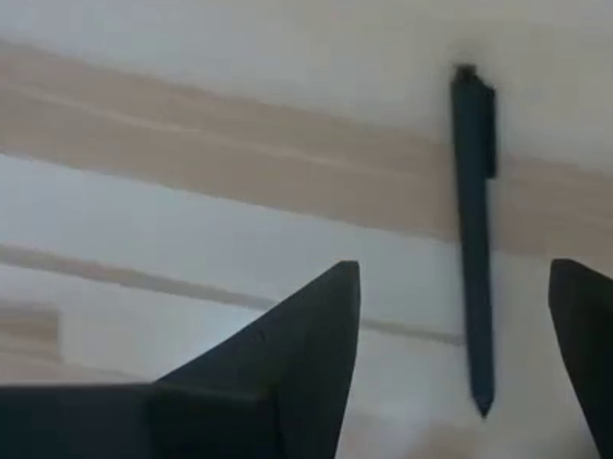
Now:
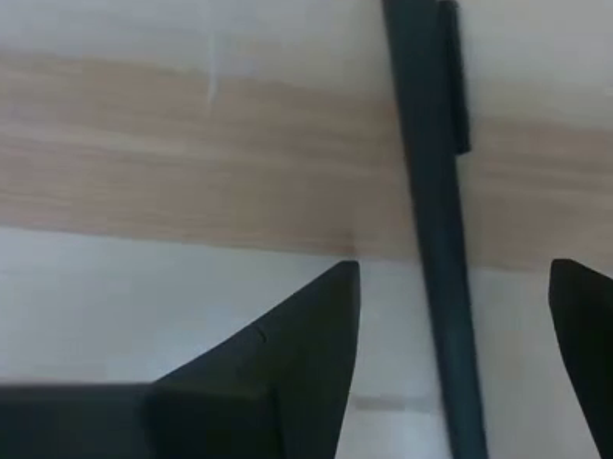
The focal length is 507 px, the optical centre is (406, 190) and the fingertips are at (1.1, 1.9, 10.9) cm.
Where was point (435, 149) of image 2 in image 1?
[473, 175]
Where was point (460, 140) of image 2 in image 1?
[490, 170]
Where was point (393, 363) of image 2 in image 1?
[432, 309]
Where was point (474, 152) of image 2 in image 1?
[500, 178]
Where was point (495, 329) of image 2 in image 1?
[508, 294]
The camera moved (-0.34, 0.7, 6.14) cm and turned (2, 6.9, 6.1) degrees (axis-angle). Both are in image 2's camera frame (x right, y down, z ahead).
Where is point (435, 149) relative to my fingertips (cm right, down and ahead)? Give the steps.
Match in image 1: (473, 175)
Lens distortion: small
With the camera's turn undone = (473, 175) rotated by (-2, -6.9, -6.1) degrees = (411, 189)
Disparity in y = 189 - 149 = 40 px
Pixels from centre = 189 - 190 = -1 px
Depth = (focal length * move down - pixels from centre * move ahead) / disparity = (507 * 0.7 - (-1) * 6.14) / 40 = (354.9 - (-6.14)) / 40 = 361.04 / 40 = 9.0 cm
Right of the camera = (x - centre x) * depth / focal length = (435 - 406) * 9.0 / 507 = 0.5 cm
Down from the camera = (y - centre y) * depth / focal length = (149 - 190) * 9.0 / 507 = -0.7 cm
From the fingertips = (right, down, depth) - fingertips = (0.5, -0.7, 9.0) - (1.1, 1.9, 10.9) = (-0.6, -2.6, -1.9) cm
Would the fingertips close on that exact spot? no
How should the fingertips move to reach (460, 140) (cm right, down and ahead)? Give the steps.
Match in image 1: (490, 170)
Lens distortion: small
With the camera's turn undone = (490, 170) rotated by (-2, -6.9, -6.1) degrees = (427, 182)
Disparity in y = 182 - 140 = 42 px
Pixels from centre = 182 - 190 = -8 px
Depth = (focal length * move down - pixels from centre * move ahead) / disparity = (507 * 0.7 - (-8) * 6.14) / 42 = (354.9 - (-49.12)) / 42 = 404.02 / 42 = 9.6 cm
Right of the camera = (x - centre x) * depth / focal length = (460 - 406) * 9.6 / 507 = 1.0 cm
Down from the camera = (y - centre y) * depth / focal length = (140 - 190) * 9.6 / 507 = -0.9 cm
From the fingertips = (right, down, depth) - fingertips = (1.0, -0.9, 9.6) - (1.1, 1.9, 10.9) = (-0.1, -2.8, -1.3) cm
Would the fingertips close on that exact spot? no
